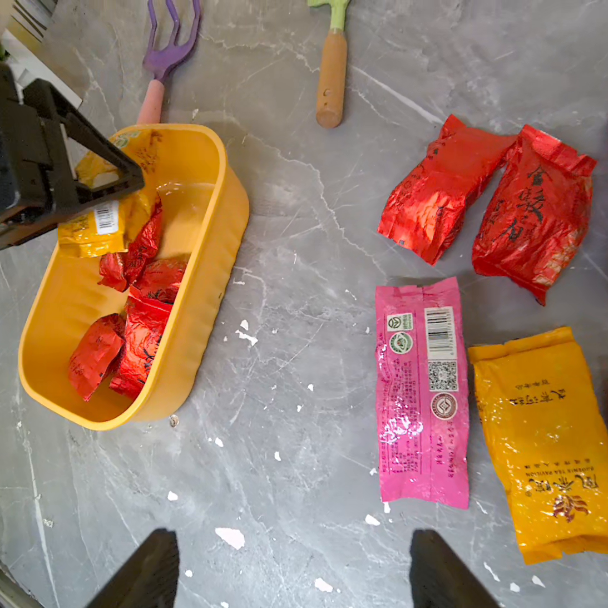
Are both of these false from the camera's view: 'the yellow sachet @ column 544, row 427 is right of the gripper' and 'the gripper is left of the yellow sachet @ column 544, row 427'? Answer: No
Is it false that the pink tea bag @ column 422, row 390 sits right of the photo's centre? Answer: No
